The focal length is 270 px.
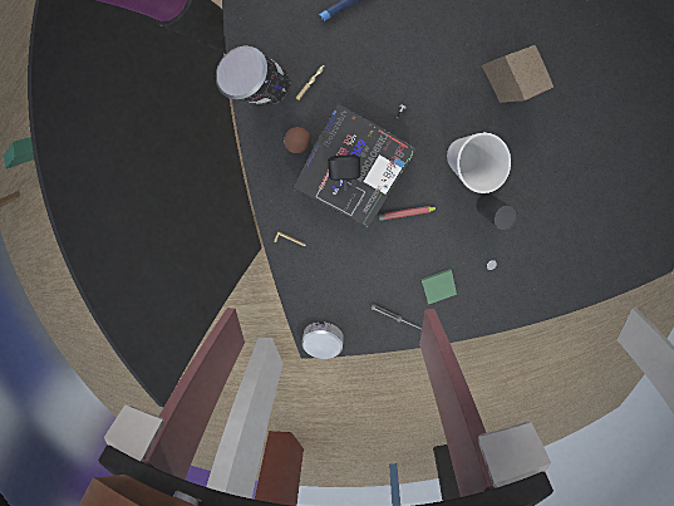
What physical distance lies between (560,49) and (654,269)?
0.801 metres

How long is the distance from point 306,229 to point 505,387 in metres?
2.256

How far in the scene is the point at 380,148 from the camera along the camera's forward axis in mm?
344

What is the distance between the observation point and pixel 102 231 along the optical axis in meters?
0.405

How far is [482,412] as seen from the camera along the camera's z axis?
6.315 ft

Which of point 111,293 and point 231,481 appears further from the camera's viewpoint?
point 231,481

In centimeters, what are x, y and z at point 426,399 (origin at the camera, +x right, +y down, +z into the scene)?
(66.8, 114.4, 179.8)

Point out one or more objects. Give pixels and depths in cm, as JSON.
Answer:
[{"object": "plug", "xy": [344, 170], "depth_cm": 32.5}, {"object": "can", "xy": [251, 77], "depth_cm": 24.6}, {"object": "pen", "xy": [406, 212], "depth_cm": 42.0}, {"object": "cup", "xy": [480, 161], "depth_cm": 37.3}, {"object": "box", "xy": [374, 165], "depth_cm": 35.5}, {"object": "hex key", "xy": [288, 237], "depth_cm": 45.9}]

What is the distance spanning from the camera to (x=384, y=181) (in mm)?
364

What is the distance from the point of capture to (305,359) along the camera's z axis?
1626 mm

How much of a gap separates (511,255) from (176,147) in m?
0.899

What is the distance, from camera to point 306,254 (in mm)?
476

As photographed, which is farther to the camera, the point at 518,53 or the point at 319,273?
the point at 319,273

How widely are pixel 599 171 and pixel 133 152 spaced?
1.045 m

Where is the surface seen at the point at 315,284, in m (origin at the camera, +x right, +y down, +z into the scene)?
(-0.040, 0.059, 0.504)

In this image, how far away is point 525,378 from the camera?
170.5cm

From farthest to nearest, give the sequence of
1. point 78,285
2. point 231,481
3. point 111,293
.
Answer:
point 231,481
point 111,293
point 78,285

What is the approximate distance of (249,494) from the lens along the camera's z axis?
0.838m
